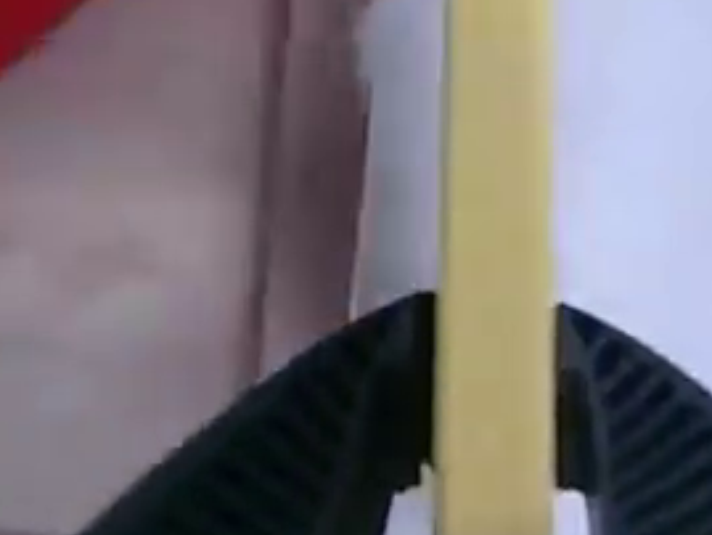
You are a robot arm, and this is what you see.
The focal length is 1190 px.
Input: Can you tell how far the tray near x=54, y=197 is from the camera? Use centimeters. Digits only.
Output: 14.5
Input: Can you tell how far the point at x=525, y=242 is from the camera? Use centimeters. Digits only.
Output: 10.4
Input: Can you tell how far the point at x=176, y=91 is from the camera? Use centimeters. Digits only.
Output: 13.6
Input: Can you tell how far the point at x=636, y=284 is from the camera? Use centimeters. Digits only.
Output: 14.3
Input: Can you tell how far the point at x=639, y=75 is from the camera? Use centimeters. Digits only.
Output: 13.3
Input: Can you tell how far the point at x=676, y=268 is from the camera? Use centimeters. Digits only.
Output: 14.2
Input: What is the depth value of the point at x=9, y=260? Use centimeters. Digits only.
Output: 15.0
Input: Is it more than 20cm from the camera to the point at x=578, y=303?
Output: no
